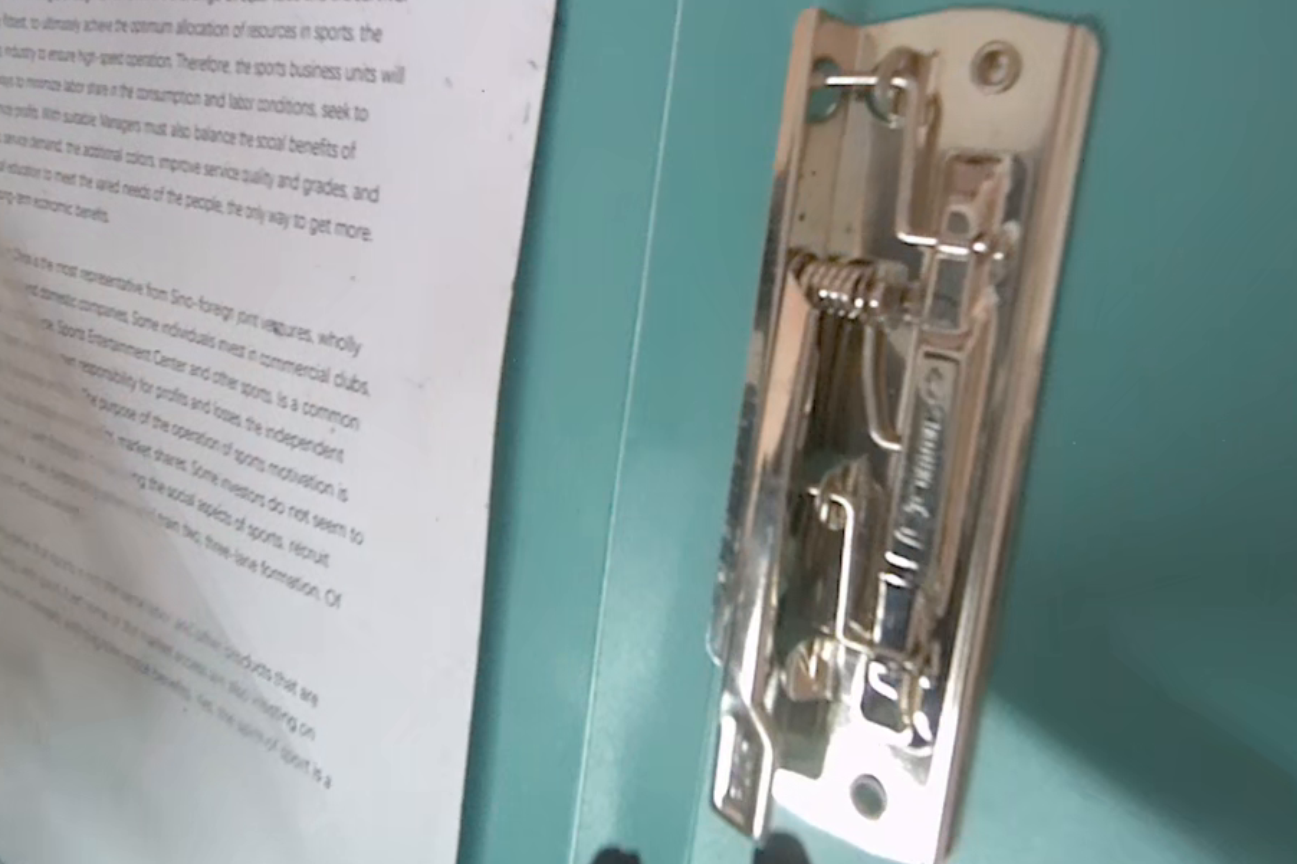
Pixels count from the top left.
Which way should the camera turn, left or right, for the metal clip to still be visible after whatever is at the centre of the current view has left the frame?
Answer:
right
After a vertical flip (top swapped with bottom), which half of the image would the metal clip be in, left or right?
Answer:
right
